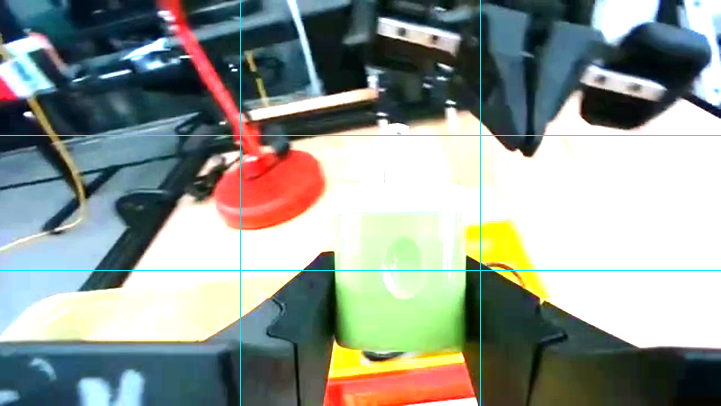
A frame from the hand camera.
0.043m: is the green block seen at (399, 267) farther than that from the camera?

yep

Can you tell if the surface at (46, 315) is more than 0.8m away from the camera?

nope

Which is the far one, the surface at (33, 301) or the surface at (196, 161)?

the surface at (33, 301)

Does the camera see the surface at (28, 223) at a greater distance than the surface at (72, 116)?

nope

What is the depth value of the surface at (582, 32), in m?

0.190m

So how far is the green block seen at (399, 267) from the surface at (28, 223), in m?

3.413m

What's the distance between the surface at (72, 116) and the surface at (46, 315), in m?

3.983m

